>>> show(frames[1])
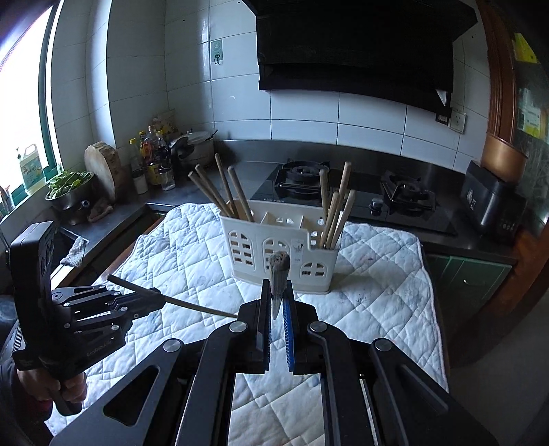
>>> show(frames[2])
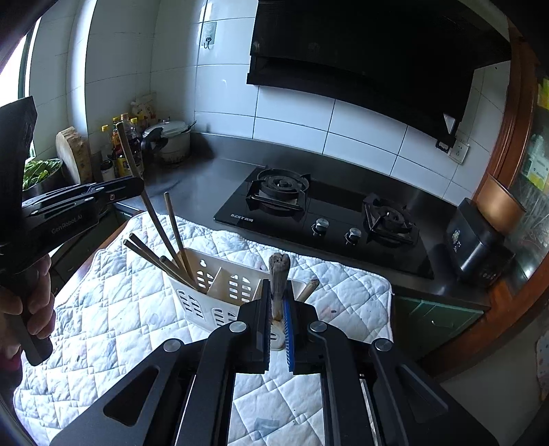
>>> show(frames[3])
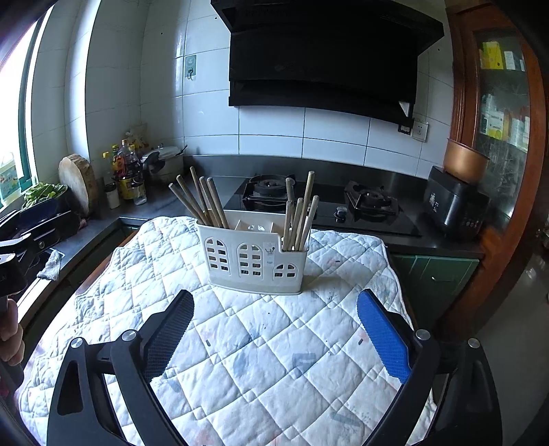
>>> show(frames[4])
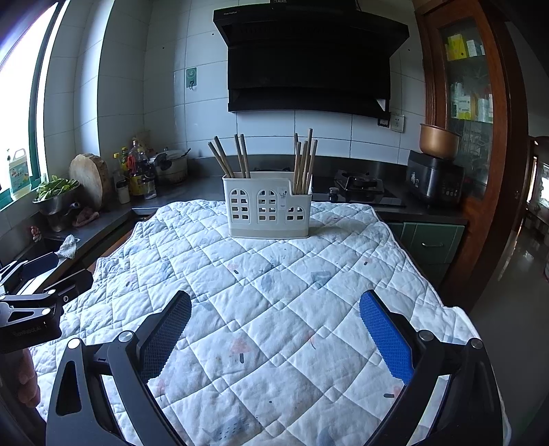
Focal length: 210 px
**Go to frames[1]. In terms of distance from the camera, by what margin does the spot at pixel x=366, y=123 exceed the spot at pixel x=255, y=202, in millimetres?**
I'd say 461 mm.

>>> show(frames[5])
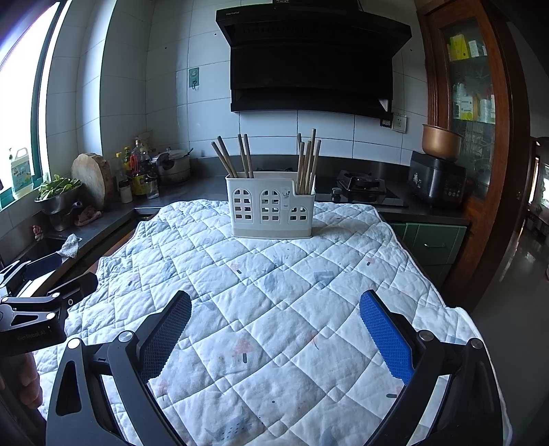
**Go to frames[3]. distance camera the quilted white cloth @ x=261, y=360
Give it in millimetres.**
Around 281 mm.

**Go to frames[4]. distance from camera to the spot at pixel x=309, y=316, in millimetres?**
Roughly 288 mm.

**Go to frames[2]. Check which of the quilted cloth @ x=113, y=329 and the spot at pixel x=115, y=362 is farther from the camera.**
The quilted cloth @ x=113, y=329 is deeper.

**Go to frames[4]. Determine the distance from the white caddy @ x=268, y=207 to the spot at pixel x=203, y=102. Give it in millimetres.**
I get 999 mm.

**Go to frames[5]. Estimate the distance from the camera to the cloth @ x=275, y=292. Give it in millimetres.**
I'd say 335 mm.

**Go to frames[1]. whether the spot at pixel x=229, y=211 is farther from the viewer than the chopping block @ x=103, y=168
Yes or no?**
No.

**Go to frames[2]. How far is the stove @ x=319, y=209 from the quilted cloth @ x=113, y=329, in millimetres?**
Best guess: 705 mm.

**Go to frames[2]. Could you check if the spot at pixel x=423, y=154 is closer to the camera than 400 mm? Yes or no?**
No.

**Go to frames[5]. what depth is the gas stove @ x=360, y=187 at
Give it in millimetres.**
Close to 902 mm.

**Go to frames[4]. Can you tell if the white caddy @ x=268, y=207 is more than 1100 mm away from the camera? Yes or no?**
No.

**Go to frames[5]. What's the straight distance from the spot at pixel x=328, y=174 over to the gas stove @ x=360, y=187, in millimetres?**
The distance is about 300 mm.

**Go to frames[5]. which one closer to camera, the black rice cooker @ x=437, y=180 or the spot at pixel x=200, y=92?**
the black rice cooker @ x=437, y=180

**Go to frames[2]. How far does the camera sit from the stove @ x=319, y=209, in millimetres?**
737 mm from the camera.

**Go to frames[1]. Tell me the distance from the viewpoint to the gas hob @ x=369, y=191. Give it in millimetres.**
About 770 mm from the camera.

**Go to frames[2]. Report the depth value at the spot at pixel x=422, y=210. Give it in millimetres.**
The depth is 847 mm.

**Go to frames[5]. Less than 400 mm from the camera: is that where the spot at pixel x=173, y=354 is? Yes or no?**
Yes.

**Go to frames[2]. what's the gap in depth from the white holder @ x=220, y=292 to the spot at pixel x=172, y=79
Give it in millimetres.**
Estimated 470 mm.

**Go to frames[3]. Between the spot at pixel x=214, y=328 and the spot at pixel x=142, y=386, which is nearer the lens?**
That's the spot at pixel x=142, y=386.

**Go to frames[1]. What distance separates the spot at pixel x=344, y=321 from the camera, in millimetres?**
317 mm, roughly.

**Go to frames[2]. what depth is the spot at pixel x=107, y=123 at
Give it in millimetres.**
Somewhere near 659 mm.

